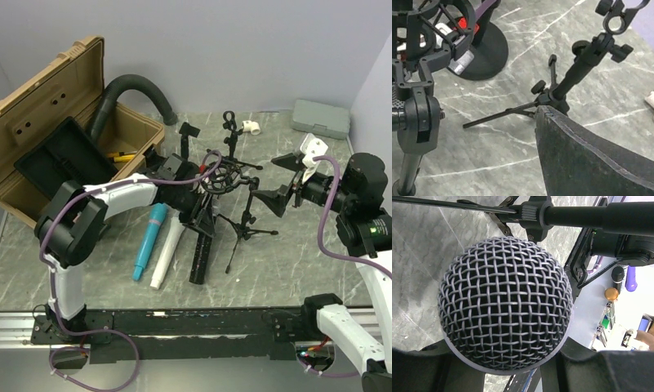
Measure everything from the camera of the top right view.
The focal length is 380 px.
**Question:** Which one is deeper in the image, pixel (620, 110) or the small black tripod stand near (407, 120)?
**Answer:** Pixel (620, 110).

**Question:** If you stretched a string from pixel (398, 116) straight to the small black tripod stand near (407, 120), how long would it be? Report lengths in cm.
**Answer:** About 0.5 centimetres.

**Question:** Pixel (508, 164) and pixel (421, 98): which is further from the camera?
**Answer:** Pixel (508, 164).

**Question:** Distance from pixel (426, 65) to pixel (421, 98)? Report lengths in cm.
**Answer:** About 2.9 centimetres.

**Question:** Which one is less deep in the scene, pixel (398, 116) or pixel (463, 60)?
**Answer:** Pixel (398, 116).

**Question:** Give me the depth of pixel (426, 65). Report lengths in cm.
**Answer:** About 19.8 centimetres.

